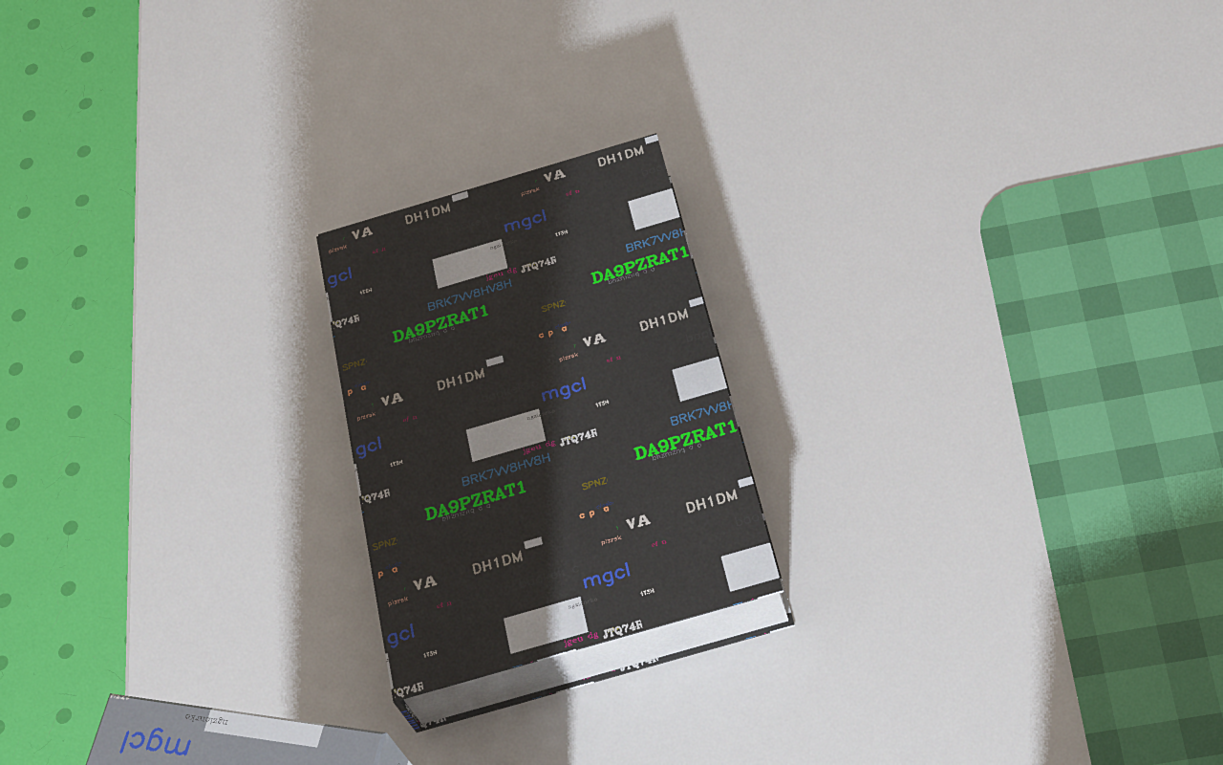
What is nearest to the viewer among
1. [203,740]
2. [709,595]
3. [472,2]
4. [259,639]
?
[203,740]

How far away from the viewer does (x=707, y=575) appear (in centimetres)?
70.8

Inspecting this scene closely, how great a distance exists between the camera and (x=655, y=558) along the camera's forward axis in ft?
2.346

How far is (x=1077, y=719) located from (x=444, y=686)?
0.196m

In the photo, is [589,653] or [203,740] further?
[589,653]

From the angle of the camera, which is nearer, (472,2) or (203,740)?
(203,740)

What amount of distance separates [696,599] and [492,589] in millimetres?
67

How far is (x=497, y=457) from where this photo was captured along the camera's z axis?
2.448 feet

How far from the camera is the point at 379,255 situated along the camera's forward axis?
79.8 cm

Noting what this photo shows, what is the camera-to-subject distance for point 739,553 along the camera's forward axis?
0.710 m

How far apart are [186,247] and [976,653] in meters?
0.341

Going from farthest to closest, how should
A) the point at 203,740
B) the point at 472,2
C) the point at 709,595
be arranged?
the point at 472,2 > the point at 709,595 > the point at 203,740

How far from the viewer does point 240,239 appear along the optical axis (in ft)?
2.789

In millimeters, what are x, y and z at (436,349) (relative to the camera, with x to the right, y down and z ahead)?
(-60, -11, 773)

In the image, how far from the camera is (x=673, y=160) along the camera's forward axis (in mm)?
826

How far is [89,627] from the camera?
1.662m

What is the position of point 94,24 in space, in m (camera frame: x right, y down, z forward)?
(-0.453, -0.313, 1.970)

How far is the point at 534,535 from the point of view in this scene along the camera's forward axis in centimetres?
72.9

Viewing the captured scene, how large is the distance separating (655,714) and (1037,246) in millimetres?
210

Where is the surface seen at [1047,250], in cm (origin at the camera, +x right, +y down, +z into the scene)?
(15.0, -4.5, 77.3)

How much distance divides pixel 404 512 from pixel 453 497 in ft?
0.055

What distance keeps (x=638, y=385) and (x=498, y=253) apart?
0.078 m

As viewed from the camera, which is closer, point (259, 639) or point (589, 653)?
point (589, 653)
